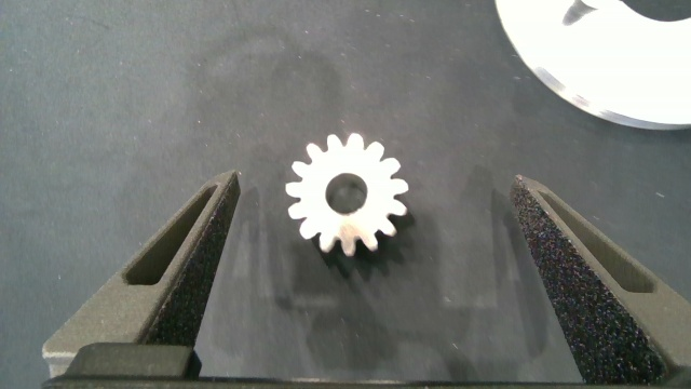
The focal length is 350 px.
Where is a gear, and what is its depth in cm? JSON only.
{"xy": [347, 168], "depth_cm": 12.2}
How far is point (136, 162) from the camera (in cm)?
15.1
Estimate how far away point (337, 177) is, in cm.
12.4
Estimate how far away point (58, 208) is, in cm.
14.9
